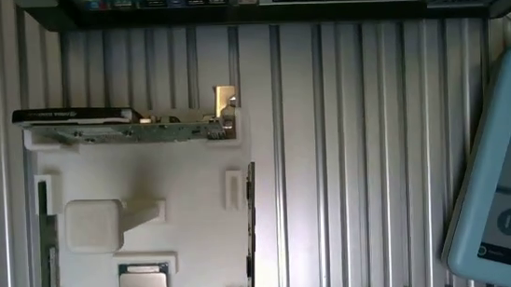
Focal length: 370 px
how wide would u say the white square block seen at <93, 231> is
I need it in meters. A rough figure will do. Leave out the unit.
0.03
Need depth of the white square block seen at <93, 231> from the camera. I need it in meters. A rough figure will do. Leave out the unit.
0.19
